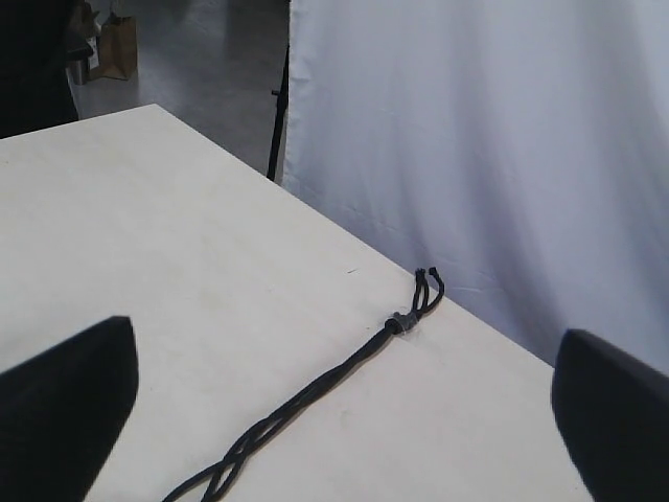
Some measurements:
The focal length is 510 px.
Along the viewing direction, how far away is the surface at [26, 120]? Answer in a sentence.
Relative to the camera, the surface at [26, 120] sits at a depth of 123.1 cm.
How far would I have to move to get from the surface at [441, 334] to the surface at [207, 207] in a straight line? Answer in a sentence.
The estimated distance from the surface at [207, 207] to the surface at [441, 334] is 41.6 cm.
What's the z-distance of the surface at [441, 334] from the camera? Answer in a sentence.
Relative to the camera, the surface at [441, 334] sits at a depth of 72.5 cm.
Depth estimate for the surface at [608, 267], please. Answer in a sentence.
By my estimate, the surface at [608, 267] is 93.9 cm from the camera.
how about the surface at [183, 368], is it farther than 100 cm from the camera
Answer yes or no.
No
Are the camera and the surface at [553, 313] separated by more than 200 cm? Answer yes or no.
No
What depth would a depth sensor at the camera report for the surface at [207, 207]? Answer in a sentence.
In this image, the depth of the surface at [207, 207] is roughly 83.7 cm.
